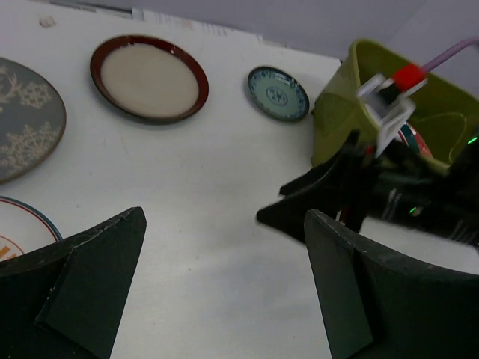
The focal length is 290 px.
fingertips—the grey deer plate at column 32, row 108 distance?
40.0 cm.

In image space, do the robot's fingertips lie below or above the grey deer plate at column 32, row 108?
Below.

